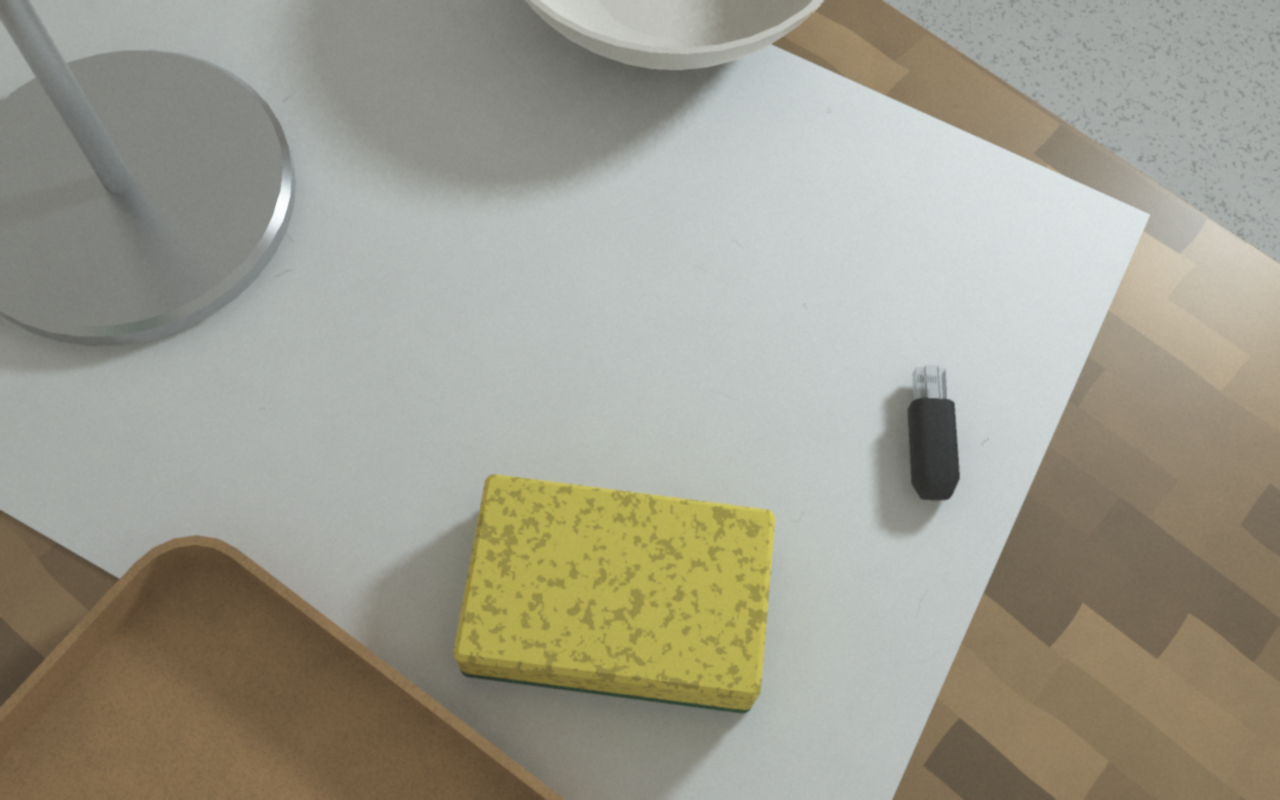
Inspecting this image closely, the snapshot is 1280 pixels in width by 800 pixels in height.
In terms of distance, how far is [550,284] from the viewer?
52.3 centimetres

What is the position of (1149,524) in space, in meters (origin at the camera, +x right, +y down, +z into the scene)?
(0.195, 0.048, 0.491)

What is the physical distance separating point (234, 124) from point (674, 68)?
0.603 feet

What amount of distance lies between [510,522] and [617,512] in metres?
0.038

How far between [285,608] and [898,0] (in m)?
1.277

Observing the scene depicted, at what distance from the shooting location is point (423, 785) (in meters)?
0.439

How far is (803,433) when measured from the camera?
0.500 metres

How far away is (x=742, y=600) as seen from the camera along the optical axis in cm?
44.3

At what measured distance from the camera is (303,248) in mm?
526

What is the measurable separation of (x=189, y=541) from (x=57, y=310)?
0.382 ft

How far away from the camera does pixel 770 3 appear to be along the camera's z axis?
57.3 cm

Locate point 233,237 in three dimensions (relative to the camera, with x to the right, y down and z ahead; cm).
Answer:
(-16.2, -6.5, 51.1)

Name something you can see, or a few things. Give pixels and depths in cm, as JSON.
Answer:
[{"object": "sponge", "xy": [617, 594], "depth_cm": 44.2}]

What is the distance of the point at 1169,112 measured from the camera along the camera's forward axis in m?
1.476

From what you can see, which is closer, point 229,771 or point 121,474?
point 229,771

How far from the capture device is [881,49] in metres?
0.579

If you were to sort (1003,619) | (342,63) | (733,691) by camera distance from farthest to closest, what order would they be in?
1. (342,63)
2. (1003,619)
3. (733,691)
